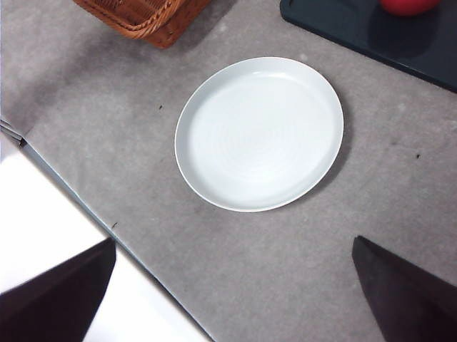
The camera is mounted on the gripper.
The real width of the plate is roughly 186 millimeters.
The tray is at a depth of 367 millimeters.
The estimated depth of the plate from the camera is 363 millimeters.
